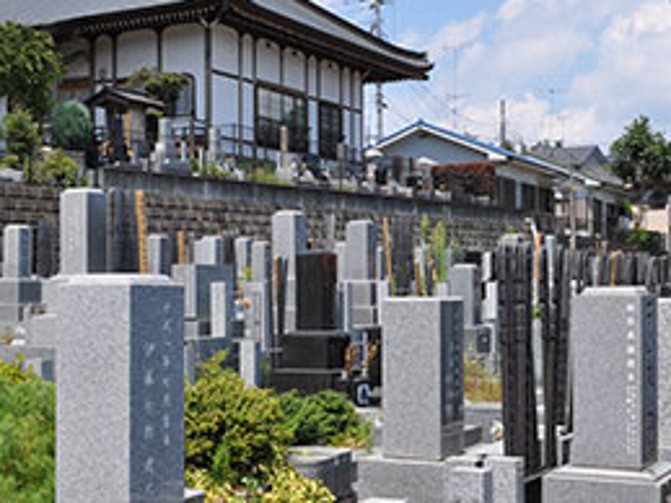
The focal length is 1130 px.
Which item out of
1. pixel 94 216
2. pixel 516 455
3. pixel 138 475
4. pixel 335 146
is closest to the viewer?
pixel 138 475

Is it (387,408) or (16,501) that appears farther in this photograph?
(387,408)

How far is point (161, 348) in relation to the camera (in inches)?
182

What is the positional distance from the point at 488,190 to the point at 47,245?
99.7 feet

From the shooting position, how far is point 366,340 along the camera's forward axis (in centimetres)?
1477

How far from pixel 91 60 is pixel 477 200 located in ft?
49.8

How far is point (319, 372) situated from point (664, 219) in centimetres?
5613

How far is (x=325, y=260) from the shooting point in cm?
1497

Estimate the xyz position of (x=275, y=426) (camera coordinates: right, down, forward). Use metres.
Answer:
(-0.51, 1.48, 9.58)

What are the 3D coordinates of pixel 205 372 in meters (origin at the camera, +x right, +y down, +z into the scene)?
(-1.21, 1.12, 10.49)

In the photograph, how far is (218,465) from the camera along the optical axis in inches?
357

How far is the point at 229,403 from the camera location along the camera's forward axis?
9.48 meters

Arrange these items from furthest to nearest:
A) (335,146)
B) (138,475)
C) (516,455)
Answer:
(335,146)
(516,455)
(138,475)

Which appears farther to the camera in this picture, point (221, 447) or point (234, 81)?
point (234, 81)

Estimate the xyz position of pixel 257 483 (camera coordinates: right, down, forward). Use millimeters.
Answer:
(-633, 1883, 9146)

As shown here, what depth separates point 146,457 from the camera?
4.54 m

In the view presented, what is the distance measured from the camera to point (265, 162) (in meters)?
35.1

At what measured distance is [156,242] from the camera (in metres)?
16.9

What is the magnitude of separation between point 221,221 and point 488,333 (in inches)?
533

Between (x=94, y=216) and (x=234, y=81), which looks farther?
(x=234, y=81)

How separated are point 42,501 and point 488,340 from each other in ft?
38.3

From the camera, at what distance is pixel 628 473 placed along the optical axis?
273 inches

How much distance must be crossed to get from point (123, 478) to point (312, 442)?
268 inches
